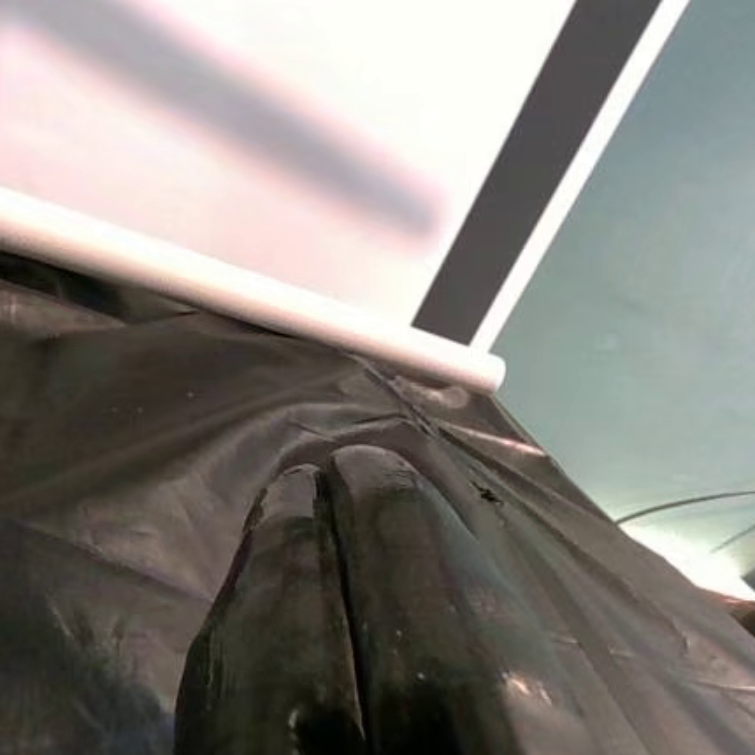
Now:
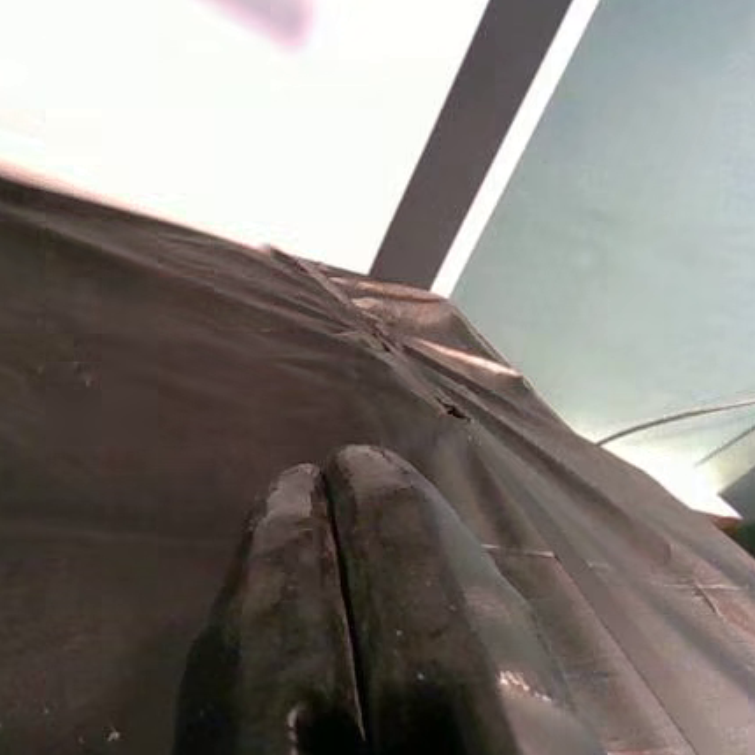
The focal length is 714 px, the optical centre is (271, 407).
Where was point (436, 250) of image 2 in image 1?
[464, 328]
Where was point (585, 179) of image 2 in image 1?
[611, 267]
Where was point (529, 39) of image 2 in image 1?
[559, 136]
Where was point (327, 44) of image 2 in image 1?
[368, 136]
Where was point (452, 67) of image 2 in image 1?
[485, 159]
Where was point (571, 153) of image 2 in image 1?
[598, 242]
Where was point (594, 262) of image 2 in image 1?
[618, 345]
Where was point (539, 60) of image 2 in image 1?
[569, 155]
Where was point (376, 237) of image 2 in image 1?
[407, 314]
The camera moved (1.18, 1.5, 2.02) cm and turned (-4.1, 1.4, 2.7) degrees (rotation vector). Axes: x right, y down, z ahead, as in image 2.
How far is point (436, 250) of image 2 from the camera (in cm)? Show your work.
Match in image 1: (464, 328)
Lens distortion: small
Corrected for the turn = (464, 328) rotated by (4.1, -1.4, -2.7) degrees = (442, 268)
Shift in y = 268 - 250 = 18 px
Pixels from centre = 268 - 407 = -139 px
Depth = (focal length * move down - pixels from centre * move ahead) / shift = (714 * 1.5 - (-139) * 2.02) / 18 = (1071 - (-280.78)) / 18 = 1351.78 / 18 = 75.1 cm
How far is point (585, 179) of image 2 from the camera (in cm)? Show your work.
Match in image 1: (611, 267)
Lens distortion: small
Corrected for the turn = (611, 267) rotated by (4.1, -1.4, -2.7) degrees = (587, 199)
Shift in y = 199 - 179 = 20 px
Pixels from centre = 199 - 407 = -208 px
Depth = (focal length * move down - pixels from centre * move ahead) / shift = (714 * 1.5 - (-208) * 2.02) / 20 = (1071 - (-420.16)) / 20 = 1491.16 / 20 = 74.6 cm
